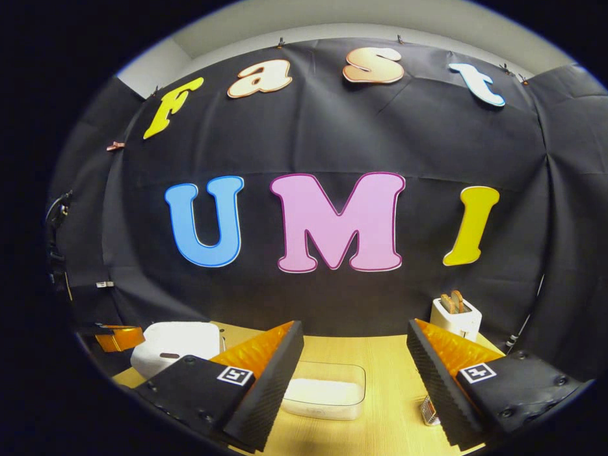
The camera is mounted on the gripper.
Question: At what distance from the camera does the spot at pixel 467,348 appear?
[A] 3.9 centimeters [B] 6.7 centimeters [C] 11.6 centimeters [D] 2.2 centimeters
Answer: [B]

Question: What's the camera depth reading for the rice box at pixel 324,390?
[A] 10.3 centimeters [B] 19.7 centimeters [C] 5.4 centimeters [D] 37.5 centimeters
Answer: [D]

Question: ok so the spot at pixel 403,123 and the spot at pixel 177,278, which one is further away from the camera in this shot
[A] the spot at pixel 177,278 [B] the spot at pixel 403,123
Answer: [A]

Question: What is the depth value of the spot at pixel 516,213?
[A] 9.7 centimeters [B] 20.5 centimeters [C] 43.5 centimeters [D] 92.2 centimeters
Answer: [C]

